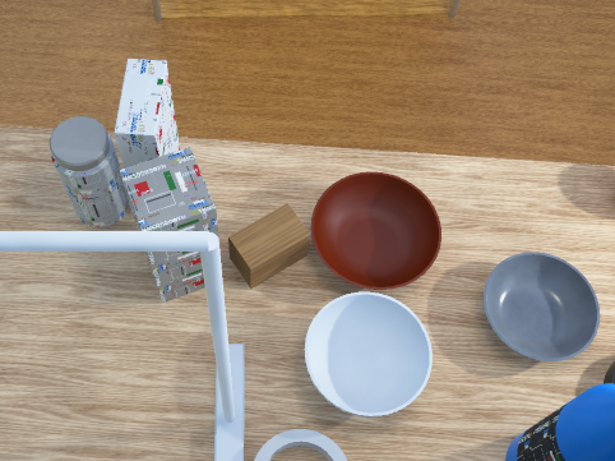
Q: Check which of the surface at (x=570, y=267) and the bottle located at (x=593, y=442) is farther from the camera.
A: The surface at (x=570, y=267)
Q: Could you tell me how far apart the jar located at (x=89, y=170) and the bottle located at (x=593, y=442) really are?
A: 52.9 cm
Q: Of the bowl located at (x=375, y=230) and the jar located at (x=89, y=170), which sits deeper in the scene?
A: The bowl
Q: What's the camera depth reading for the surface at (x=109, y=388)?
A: 82.7 cm
